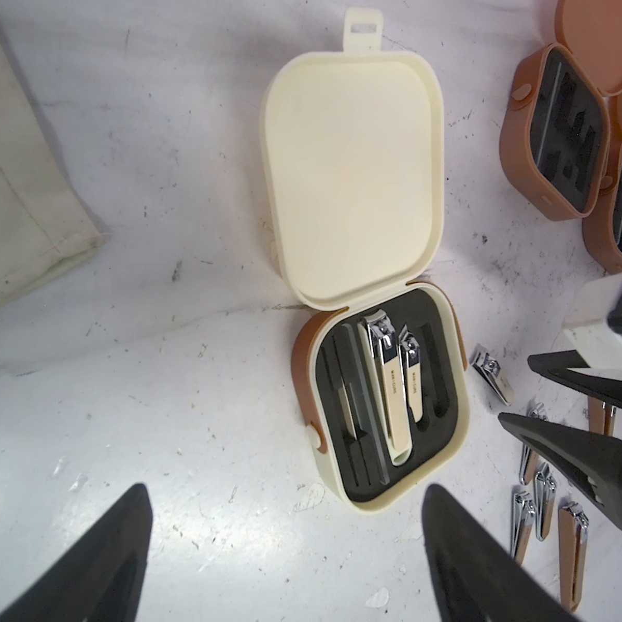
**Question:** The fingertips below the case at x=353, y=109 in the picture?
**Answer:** Yes.

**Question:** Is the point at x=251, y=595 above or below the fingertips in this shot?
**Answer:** The point at x=251, y=595 appears below the fingertips in the shot.

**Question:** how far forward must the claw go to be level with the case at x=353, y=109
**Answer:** It's 12.9 centimetres.

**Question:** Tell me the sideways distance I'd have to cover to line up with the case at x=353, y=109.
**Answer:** Estimate: 2.9 centimetres to the right.

